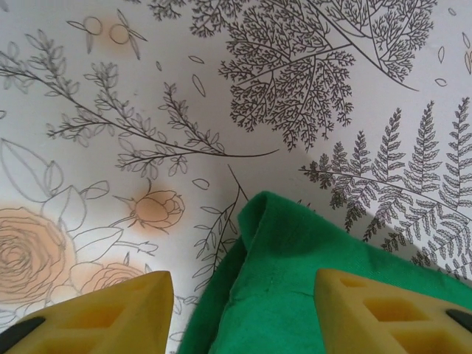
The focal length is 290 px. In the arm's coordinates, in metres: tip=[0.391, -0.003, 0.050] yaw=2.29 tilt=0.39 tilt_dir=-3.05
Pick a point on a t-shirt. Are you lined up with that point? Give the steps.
T-shirt: pixel (295, 244)
Going straight down, the gripper lands at: (226, 246)
Error right in the image ≈ 0.025 m
Error up in the image ≈ 0.003 m
Image right, in the arm's axes = (cos(yaw), sin(yaw)) = (cos(2.29), sin(2.29)) = (-0.659, 0.752)
Image up, in the arm's axes = (-sin(yaw), cos(yaw)) = (-0.752, -0.659)
Move = error right * image right + error up * image up = 0.025 * (-0.659, 0.752) + 0.003 * (-0.752, -0.659) = (-0.019, 0.017) m
Goal = tip + move = (0.391, -0.003) + (-0.019, 0.017) = (0.372, 0.014) m
Distance to move = sqrt((-0.019)^2 + 0.017^2) = 0.025 m
Lined up (within 0.02 m)? 0.025 >= 0.02, so no
